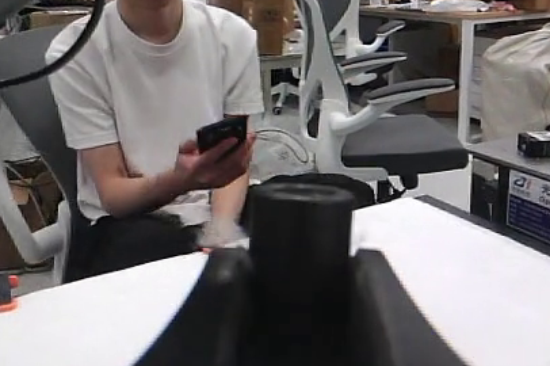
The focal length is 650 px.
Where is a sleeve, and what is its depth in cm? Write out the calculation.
Location: (80, 96)
Opposite edges: (59, 109), (107, 96)
Size in the image = √((107 − 59)² + (109 − 96)²) = 50 px
True size ≈ 8.1 cm
Depth = focal length × true size / size in the image = 650 × 8.1 / 50 = 105.3 cm
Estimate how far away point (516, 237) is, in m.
0.684
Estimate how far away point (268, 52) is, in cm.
235.6
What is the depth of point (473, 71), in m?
3.394
